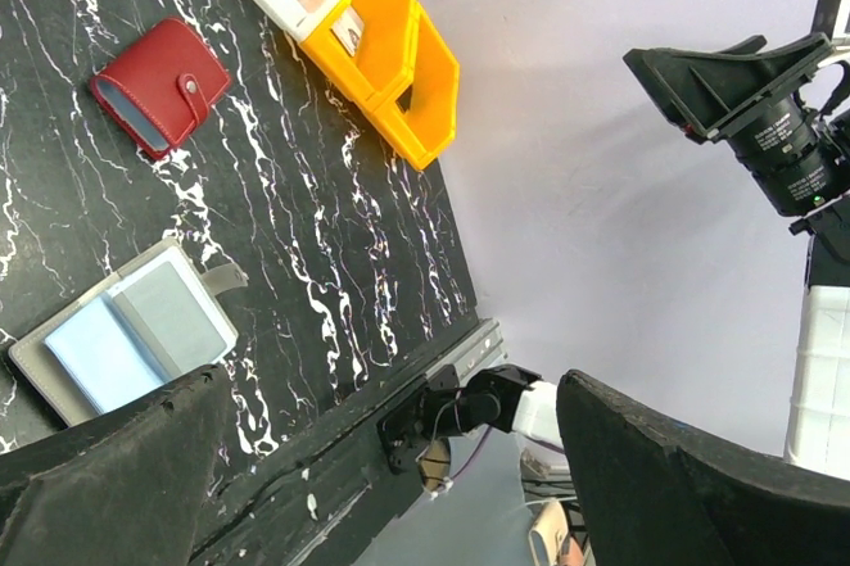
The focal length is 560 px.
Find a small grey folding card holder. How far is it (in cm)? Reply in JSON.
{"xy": [145, 329], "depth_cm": 40.7}
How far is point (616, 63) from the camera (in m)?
0.747
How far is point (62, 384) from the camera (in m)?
0.351
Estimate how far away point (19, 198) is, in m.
0.364
